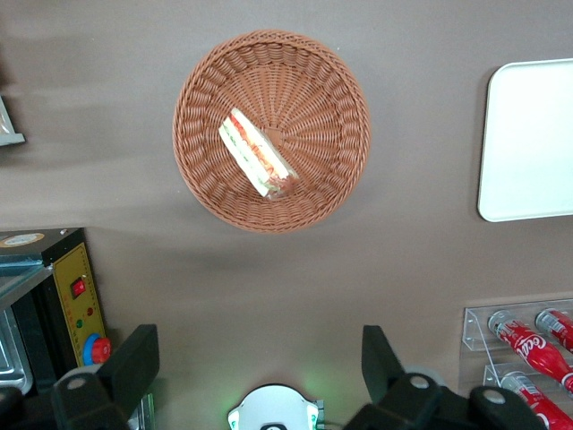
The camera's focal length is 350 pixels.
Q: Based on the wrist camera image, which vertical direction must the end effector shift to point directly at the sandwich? Should be up.
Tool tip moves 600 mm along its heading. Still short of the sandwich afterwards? no
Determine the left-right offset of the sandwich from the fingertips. Close to 30 mm left.
